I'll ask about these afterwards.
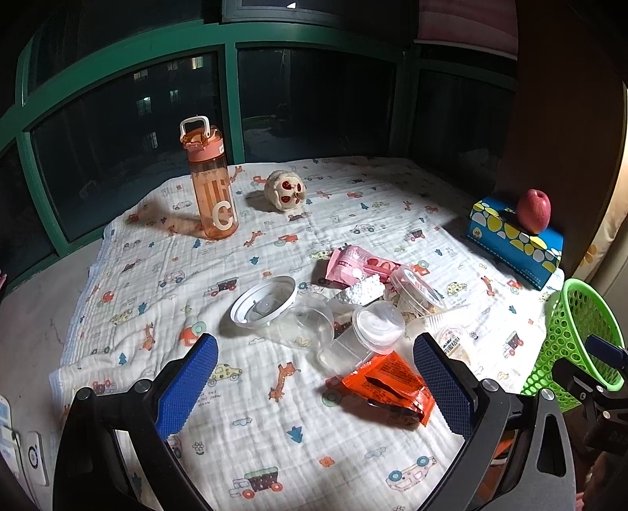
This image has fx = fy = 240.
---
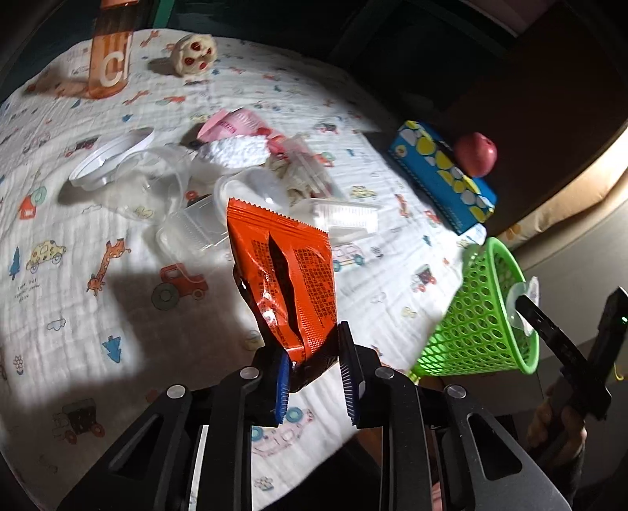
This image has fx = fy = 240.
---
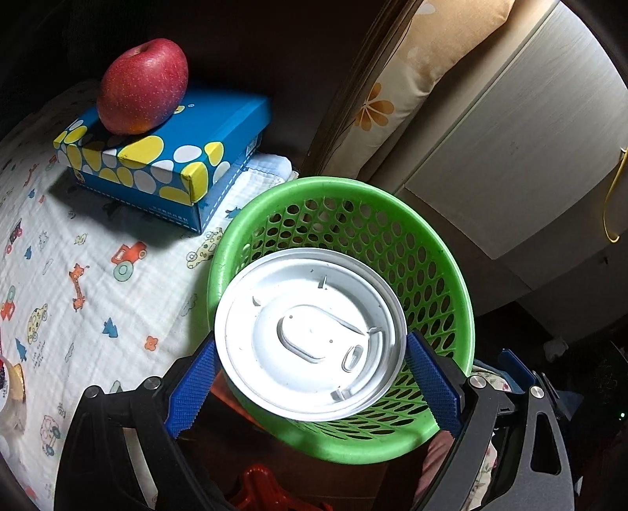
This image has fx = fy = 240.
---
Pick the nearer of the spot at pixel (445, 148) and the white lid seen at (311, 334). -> the white lid seen at (311, 334)
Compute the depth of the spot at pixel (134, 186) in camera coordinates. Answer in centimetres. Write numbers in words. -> fifteen centimetres
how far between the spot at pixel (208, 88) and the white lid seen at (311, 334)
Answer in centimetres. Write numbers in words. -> twenty-seven centimetres
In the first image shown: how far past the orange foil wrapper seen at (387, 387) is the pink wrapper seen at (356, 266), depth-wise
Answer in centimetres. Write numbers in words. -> fifteen centimetres
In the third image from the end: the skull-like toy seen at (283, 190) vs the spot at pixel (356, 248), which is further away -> the skull-like toy seen at (283, 190)
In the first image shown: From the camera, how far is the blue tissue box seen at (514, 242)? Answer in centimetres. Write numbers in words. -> thirty-four centimetres
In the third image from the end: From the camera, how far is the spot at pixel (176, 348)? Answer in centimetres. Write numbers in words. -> twenty-seven centimetres
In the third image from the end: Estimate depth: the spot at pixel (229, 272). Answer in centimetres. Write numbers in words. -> thirty-eight centimetres
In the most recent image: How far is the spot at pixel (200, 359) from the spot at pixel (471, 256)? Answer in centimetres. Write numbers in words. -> seventy-three centimetres
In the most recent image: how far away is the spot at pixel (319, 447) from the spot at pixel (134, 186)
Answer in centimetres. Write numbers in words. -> twenty-four centimetres
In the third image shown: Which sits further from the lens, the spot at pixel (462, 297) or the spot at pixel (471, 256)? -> the spot at pixel (471, 256)
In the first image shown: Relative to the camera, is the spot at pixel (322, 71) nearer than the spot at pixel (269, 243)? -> no
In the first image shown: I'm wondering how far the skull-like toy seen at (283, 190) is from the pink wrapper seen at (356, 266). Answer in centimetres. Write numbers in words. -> twenty-three centimetres
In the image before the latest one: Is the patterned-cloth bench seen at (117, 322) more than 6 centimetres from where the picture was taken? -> yes
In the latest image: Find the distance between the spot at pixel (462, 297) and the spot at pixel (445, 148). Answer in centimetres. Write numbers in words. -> thirty-four centimetres
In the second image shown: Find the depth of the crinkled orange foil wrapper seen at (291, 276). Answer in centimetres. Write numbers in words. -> ten centimetres
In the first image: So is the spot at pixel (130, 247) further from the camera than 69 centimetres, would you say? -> no
